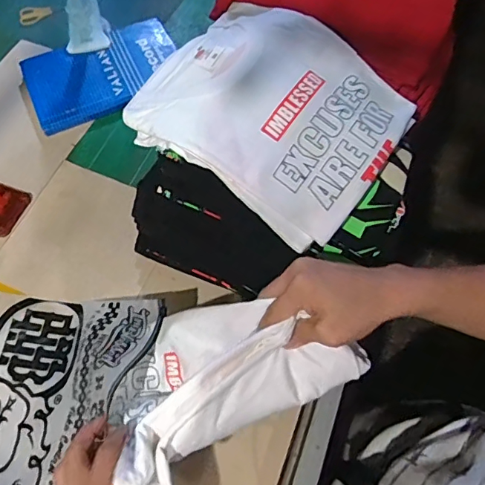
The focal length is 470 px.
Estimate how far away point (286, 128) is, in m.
0.49
